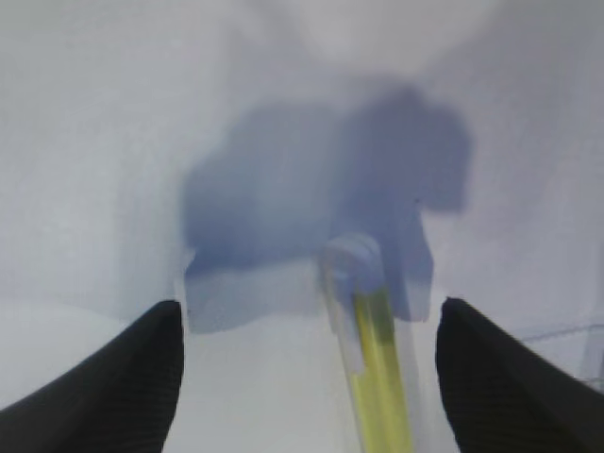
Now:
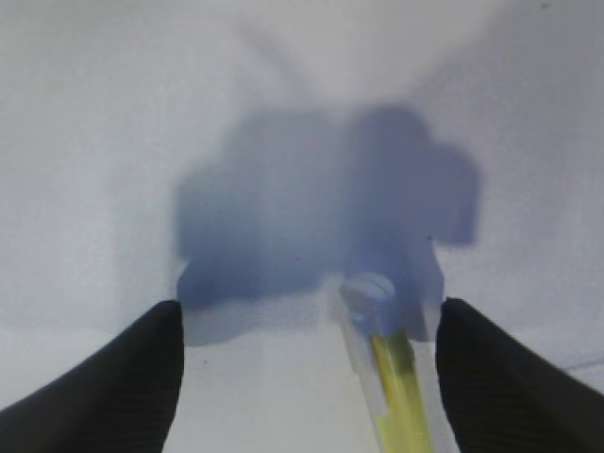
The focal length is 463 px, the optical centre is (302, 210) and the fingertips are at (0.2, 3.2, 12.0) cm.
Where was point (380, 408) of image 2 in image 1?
[357, 367]
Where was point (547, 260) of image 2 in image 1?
[531, 227]
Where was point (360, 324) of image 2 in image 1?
[342, 282]
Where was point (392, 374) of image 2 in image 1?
[371, 336]
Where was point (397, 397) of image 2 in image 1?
[376, 364]
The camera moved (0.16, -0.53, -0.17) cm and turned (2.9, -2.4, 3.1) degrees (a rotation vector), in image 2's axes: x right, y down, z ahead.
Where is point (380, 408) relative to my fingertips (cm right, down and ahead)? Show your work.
Match in image 1: (357, 367)
Lens distortion: small
Corrected for the turn = (357, 367) rotated by (-2.9, 2.4, -3.1) degrees = (387, 391)
Shift in y = 391 - 408 = -17 px
Pixels from centre = 391 - 210 = 181 px
Depth = (focal length * move down - pixels from centre * move ahead) / shift = (463 * (-0.53) - 181 * (-0.17)) / (-17) = (-245.39 - (-30.77)) / (-17) = -214.62 / (-17) = 12.6 cm
Right of the camera = (x - centre x) * depth / focal length = (380 - 302) * 12.6 / 463 = 2.1 cm
Down from the camera = (y - centre y) * depth / focal length = (408 - 210) * 12.6 / 463 = 5.4 cm
From the fingertips = (right, down, depth) - fingertips = (2.1, 5.4, 12.6) - (0.2, 3.2, 12.0) = (1.9, 2.2, 0.6) cm
Between the fingers? no
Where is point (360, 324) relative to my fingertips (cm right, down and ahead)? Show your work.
Match in image 1: (342, 282)
Lens distortion: small
Corrected for the turn = (342, 282) rotated by (-2.9, 2.4, -3.1) degrees = (367, 304)
Shift in y = 304 - 324 = -20 px
Pixels from centre = 304 - 210 = 94 px
Depth = (focal length * move down - pixels from centre * move ahead) / shift = (463 * (-0.53) - 94 * (-0.17)) / (-20) = (-245.39 - (-15.98)) / (-20) = -229.41 / (-20) = 11.5 cm
Right of the camera = (x - centre x) * depth / focal length = (360 - 302) * 11.5 / 463 = 1.4 cm
Down from the camera = (y - centre y) * depth / focal length = (324 - 210) * 11.5 / 463 = 2.8 cm
From the fingertips = (right, down, depth) - fingertips = (1.4, 2.8, 11.5) - (0.2, 3.2, 12.0) = (1.2, -0.4, -0.5) cm
Between the fingers? yes
